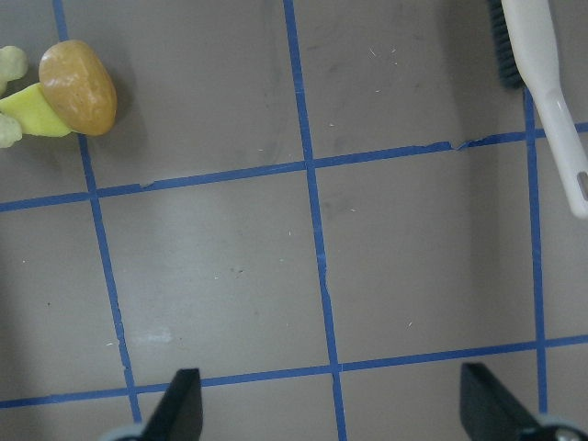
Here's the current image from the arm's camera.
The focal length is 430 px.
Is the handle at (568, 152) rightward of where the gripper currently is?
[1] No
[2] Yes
[2] Yes
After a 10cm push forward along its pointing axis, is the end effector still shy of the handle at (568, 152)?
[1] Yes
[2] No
[1] Yes
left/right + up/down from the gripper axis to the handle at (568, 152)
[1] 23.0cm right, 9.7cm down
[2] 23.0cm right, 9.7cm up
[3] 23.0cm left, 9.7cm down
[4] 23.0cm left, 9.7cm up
[2] 23.0cm right, 9.7cm up
